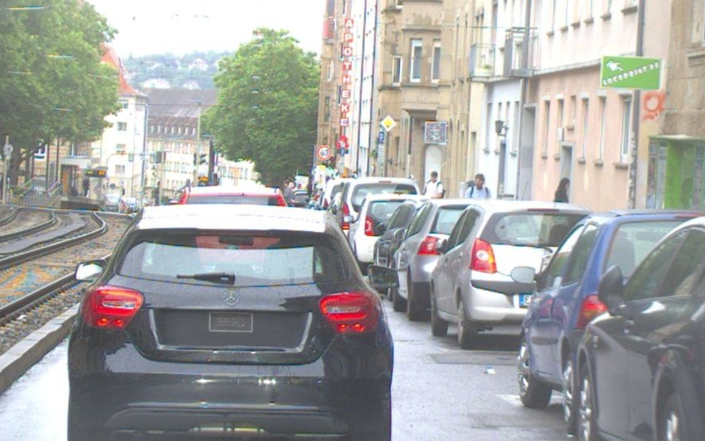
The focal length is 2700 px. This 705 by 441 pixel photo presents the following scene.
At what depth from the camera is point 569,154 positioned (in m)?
60.7

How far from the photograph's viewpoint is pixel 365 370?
13.9 meters

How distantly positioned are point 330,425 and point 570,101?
4758cm

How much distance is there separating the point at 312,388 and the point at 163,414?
2.54ft

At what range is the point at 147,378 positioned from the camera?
13933 millimetres

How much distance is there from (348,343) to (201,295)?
80cm

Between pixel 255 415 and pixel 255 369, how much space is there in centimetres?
25

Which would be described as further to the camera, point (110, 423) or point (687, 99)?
point (687, 99)

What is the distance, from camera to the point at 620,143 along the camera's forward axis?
51.6m

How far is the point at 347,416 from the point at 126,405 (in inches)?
44.7

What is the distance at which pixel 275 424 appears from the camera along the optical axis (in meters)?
13.9

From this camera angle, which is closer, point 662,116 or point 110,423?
point 110,423

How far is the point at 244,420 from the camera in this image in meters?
13.8

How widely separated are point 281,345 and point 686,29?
107 ft

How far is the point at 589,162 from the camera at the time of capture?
5680cm

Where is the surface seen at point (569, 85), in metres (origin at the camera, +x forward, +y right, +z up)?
(61.42, 4.91, 3.03)

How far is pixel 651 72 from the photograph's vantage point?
140 feet

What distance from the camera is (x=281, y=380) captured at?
13792 mm

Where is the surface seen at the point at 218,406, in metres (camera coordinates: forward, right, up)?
(13.90, -0.69, -0.95)

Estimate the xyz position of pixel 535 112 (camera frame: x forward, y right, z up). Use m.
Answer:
(68.52, 4.62, 2.72)
